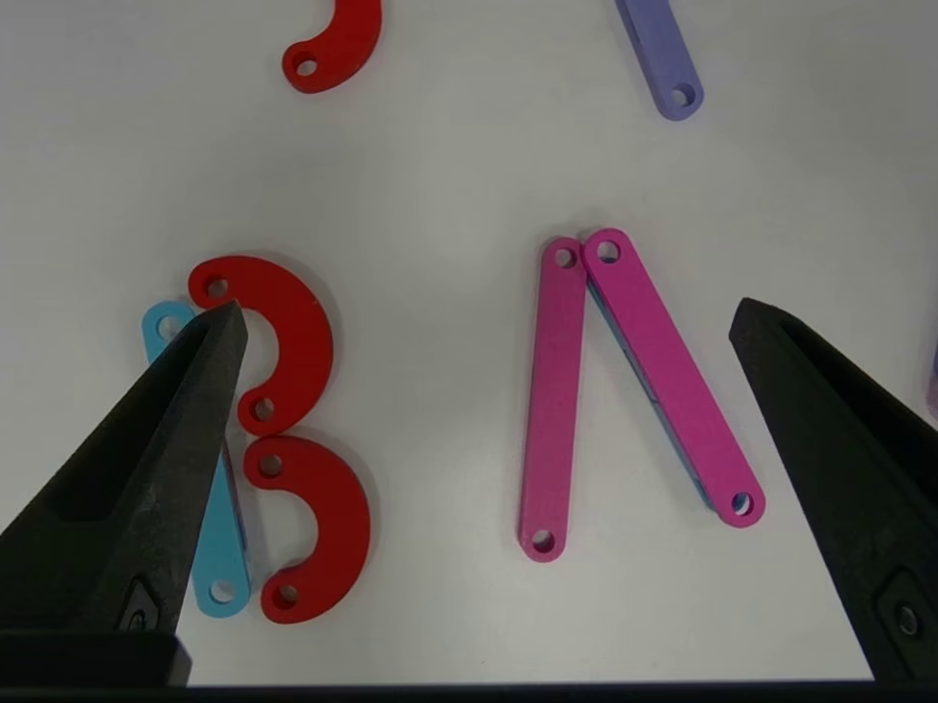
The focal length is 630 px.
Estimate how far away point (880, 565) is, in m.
0.080
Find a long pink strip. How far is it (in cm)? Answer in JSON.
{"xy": [664, 362], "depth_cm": 24.9}
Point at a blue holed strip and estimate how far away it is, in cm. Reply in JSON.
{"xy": [221, 572], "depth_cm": 23.4}
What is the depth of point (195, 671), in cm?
24.1
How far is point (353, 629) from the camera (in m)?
0.246
